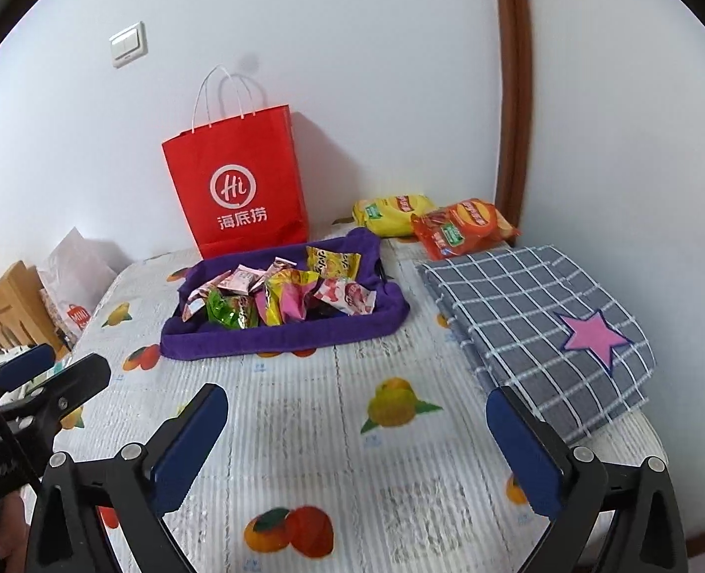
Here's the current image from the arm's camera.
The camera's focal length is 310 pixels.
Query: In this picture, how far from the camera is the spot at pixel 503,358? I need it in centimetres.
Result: Estimated at 29.8 centimetres.
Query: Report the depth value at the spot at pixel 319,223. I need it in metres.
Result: Somewhere near 0.685 metres.
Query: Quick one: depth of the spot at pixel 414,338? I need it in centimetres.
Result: The depth is 38.2 centimetres.
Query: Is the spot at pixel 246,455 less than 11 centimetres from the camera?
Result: No.
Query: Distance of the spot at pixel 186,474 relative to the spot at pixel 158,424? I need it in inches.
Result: Close to 12.4 inches.
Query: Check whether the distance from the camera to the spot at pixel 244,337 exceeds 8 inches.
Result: Yes.
